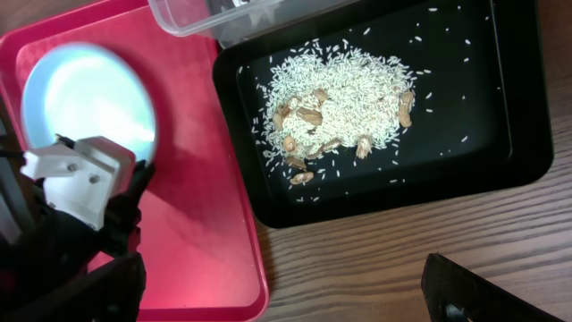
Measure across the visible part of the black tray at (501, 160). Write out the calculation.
True span ~ 27.3 cm
Edges: (230, 130), (542, 74)
Span in the image = sqrt((542 - 230)**2 + (130 - 74)**2) = 317 px
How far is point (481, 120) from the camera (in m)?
0.28
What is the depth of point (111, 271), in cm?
7.7
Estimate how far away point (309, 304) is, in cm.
35.9
